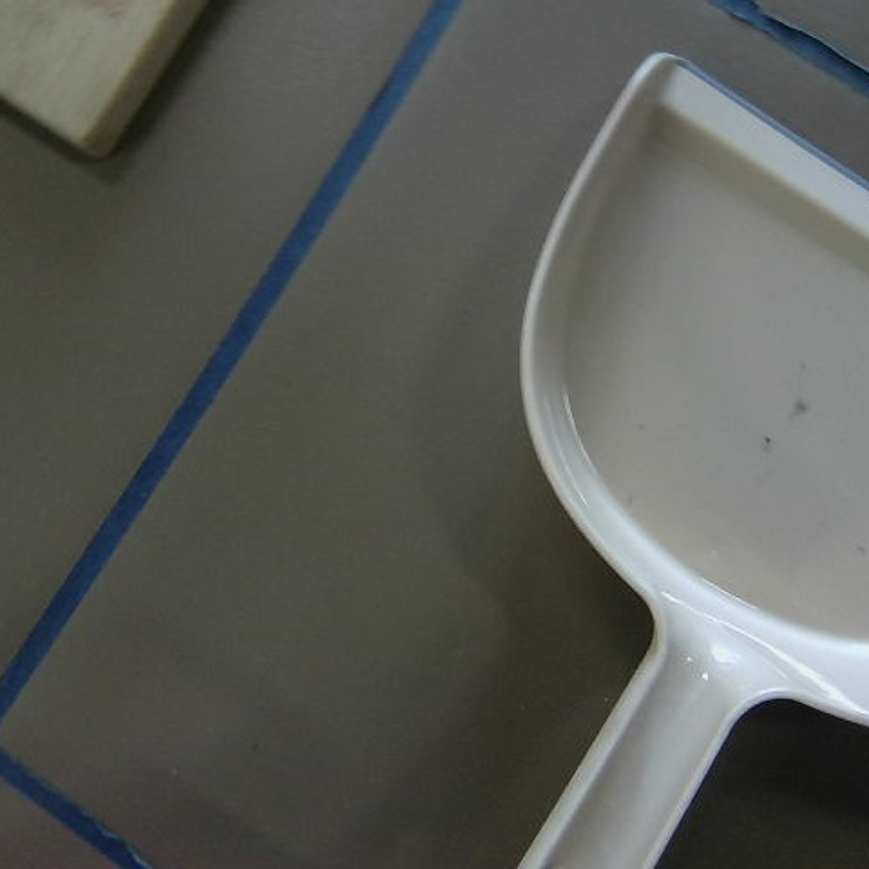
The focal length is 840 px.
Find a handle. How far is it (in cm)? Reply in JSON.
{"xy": [614, 819], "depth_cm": 23.8}
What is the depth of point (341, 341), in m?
0.320
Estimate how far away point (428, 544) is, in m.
0.315
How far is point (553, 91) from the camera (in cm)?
31.6
